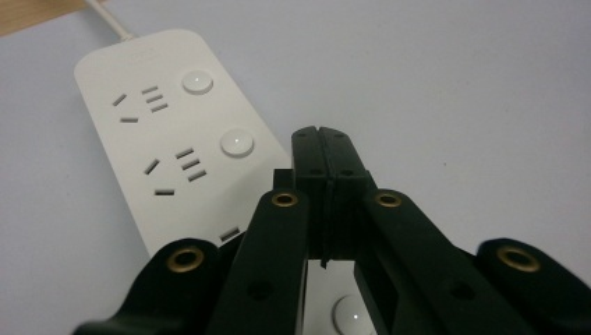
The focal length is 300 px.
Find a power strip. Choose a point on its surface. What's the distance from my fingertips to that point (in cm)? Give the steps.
Where the fingertips would meet: pixel (322, 173), depth ≈ 11.2 cm
Power strip: pixel (133, 140), depth ≈ 13.3 cm
Ahead = object depth − fingertip depth = 13.3 − 11.2 = 2.1 cm
Right of the fingertips ≈ -8.1 cm
Down from the fingertips ≈ -1.4 cm
Distance = √(ahead² + right² + down²) = √(2.1² + (-8.1)² + (-1.4)²) = 8.5 cm
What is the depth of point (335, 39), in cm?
23.9
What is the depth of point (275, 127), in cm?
18.7
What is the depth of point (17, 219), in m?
0.14
